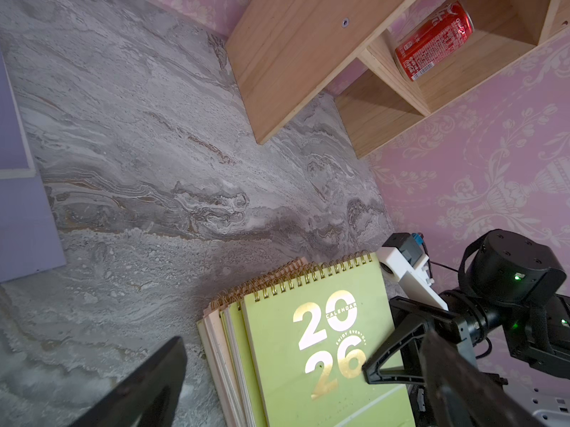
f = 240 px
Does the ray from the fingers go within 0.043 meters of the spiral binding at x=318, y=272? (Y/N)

N.

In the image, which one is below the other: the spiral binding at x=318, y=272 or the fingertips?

The fingertips.

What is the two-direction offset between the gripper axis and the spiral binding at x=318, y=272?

Right by 1.3 centimeters, down by 7.2 centimeters.

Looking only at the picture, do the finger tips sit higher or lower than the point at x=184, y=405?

Higher.

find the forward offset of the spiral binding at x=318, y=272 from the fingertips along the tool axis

About 12.5 centimeters.

